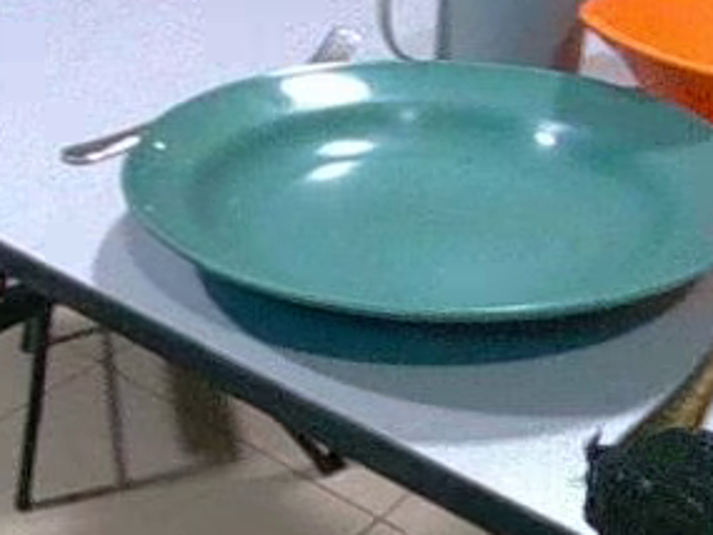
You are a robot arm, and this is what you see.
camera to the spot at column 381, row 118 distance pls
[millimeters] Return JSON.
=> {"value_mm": 478}
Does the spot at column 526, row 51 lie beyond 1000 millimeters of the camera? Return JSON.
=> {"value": false}
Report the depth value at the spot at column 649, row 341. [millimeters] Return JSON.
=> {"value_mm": 365}
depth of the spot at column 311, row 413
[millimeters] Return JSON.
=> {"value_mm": 328}
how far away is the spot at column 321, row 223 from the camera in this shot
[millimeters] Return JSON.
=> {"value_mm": 424}
